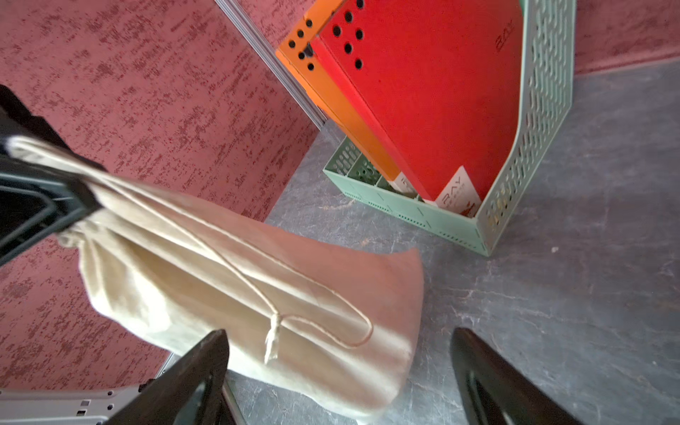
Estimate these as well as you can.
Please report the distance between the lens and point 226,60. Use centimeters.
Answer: Roughly 67 centimeters.
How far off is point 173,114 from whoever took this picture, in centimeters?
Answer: 61 centimeters or so.
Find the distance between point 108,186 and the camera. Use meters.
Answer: Around 0.11 meters.
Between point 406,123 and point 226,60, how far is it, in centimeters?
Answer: Looks like 64 centimeters.
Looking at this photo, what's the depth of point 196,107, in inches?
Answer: I'd say 25 inches.
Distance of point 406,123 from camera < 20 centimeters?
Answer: no
